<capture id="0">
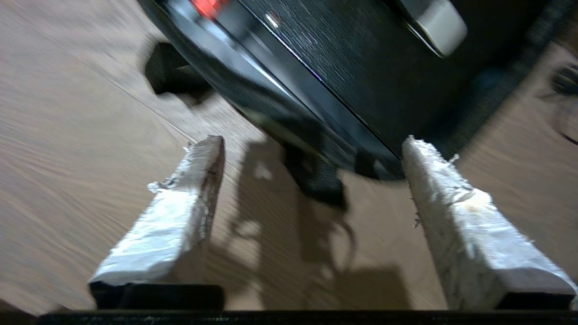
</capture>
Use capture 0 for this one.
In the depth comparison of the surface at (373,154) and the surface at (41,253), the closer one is the surface at (373,154).
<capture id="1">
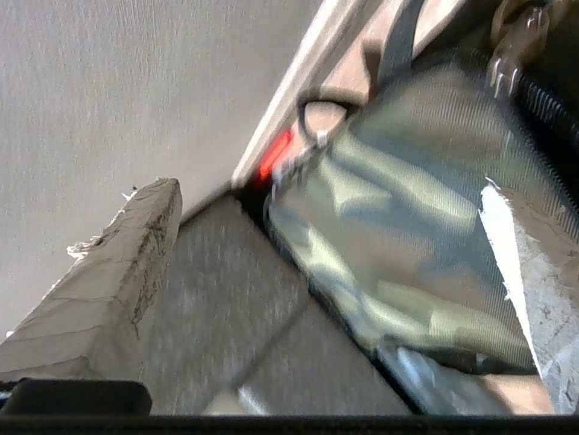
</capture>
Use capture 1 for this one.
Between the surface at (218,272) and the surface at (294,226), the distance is 36.2 centimeters.
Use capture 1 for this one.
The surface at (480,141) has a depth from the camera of 17.7 centimeters.
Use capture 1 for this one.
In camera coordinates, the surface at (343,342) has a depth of 74.0 centimeters.
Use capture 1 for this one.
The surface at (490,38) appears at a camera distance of 15.2 centimeters.
